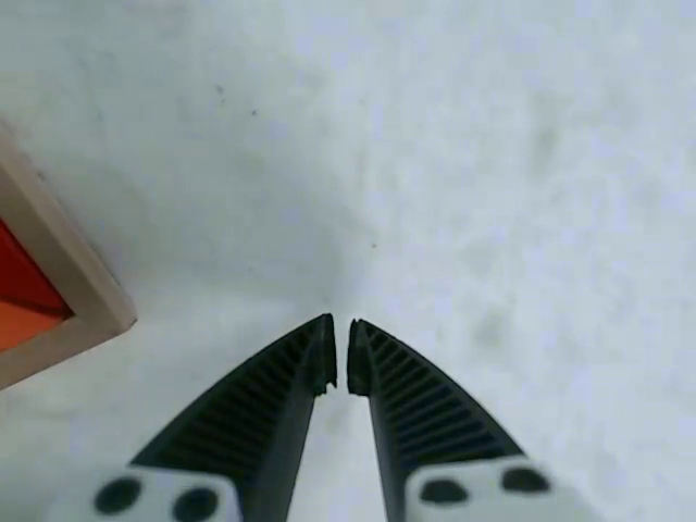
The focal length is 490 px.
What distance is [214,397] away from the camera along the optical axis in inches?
3.91

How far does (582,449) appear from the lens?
14.6 centimetres

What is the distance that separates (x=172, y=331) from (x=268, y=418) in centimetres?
5.5

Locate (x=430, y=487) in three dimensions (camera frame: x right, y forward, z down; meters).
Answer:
(0.011, 0.075, 0.034)

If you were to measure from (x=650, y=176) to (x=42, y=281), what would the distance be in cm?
15.0

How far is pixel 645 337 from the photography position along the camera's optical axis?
131 mm

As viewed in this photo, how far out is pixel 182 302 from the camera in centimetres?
13.4

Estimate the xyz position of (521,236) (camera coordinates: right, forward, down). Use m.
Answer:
(0.040, 0.122, -0.006)

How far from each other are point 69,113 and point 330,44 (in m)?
0.064

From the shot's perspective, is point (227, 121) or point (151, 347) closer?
point (227, 121)

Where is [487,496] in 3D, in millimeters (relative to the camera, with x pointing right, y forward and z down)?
(19, 73, 35)

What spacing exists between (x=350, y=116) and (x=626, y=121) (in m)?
0.062

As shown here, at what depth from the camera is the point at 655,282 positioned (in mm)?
125

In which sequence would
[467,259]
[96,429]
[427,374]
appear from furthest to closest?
[96,429], [467,259], [427,374]

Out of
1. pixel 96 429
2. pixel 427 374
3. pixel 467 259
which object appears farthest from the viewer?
pixel 96 429

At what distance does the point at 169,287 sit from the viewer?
132 millimetres

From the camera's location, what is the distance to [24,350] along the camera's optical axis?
0.133m

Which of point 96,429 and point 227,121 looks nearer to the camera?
point 227,121

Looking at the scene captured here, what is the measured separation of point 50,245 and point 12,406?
65 millimetres

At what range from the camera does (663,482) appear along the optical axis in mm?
148

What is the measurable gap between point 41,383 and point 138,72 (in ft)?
0.318

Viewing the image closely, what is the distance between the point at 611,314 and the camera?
129 mm
